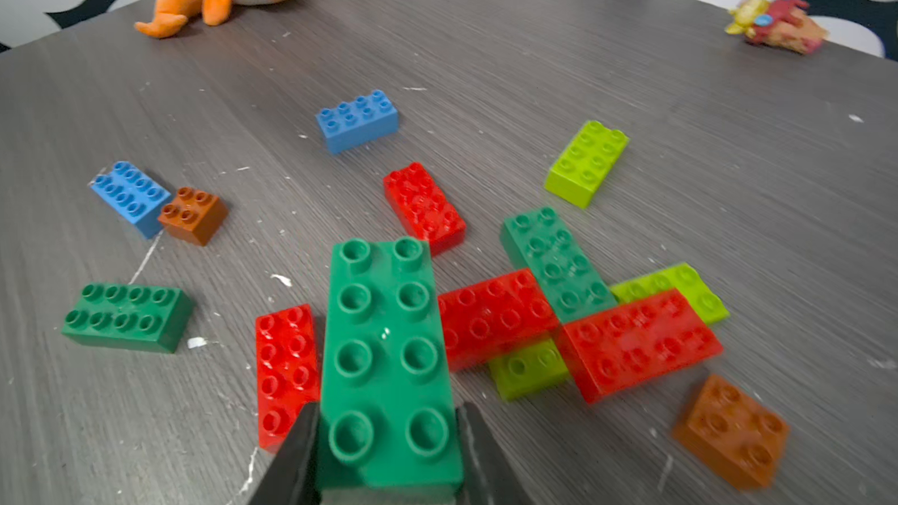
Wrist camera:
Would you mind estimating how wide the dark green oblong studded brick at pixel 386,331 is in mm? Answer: 29
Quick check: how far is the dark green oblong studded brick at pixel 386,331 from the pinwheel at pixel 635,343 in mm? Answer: 147
